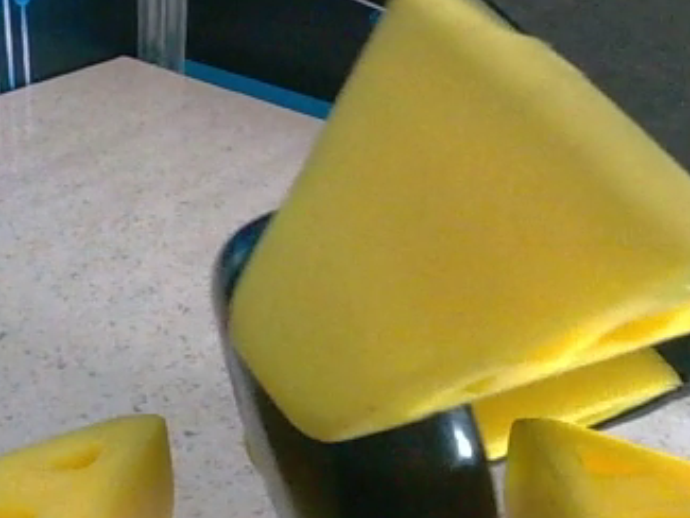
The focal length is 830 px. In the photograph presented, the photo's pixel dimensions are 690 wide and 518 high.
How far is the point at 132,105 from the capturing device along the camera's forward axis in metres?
0.752

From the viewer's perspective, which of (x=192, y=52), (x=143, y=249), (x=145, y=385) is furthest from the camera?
(x=192, y=52)

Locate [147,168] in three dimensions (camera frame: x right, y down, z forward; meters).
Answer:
(-0.156, -0.072, 0.647)

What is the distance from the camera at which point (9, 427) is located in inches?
15.87

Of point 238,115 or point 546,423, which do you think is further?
point 238,115

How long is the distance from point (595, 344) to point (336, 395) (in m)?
0.022

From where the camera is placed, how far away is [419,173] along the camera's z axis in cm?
6.6

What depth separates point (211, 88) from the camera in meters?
0.811

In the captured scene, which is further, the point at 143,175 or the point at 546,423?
the point at 143,175

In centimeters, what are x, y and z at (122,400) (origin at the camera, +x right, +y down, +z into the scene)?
(-11.3, 7.1, 42.9)

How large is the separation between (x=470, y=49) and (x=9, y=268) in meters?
0.500

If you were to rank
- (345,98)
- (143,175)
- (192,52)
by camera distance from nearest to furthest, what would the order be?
(345,98) < (143,175) < (192,52)

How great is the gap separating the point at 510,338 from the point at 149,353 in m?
0.417

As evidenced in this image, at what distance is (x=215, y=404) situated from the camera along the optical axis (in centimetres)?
43.3

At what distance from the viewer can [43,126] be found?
691mm

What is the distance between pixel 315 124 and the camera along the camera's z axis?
759mm

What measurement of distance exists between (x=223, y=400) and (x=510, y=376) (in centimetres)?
38.0

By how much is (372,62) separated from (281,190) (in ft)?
1.903

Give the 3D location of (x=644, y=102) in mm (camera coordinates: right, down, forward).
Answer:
(23, -12, 62)

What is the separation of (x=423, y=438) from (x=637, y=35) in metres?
0.039

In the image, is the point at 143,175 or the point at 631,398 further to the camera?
the point at 143,175

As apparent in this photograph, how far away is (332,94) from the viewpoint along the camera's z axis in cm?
82.8

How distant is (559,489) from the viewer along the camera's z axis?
0.079 meters
